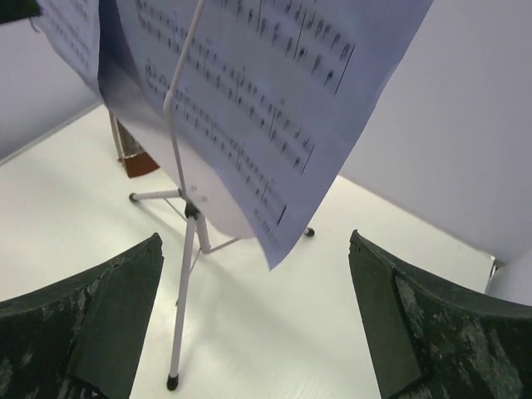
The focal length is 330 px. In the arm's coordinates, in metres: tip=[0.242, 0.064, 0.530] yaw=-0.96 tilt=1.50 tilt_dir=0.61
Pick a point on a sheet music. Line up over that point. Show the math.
Sheet music: at (285, 78)
Where the gripper would land: (238, 387)
Error right in the picture ≈ 0.012 m
Error up in the picture ≈ 0.075 m
Picture right, in the arm's axes = (cos(yaw), sin(yaw)) = (cos(-0.96), sin(-0.96)) = (0.574, -0.819)
Picture up, in the arm's axes = (-sin(yaw), cos(yaw)) = (0.819, 0.574)
Move = error right × picture right + error up × picture up = 0.012 × (0.574, -0.819) + 0.075 × (0.819, 0.574) = (0.068, 0.033) m
Goal = tip + move = (0.242, 0.064) + (0.068, 0.033) = (0.310, 0.097) m
Length of the move = √(0.068² + 0.033²) = 0.076 m
Lined up before moving (within 0.02 m)? 0.076 ≥ 0.02, so no
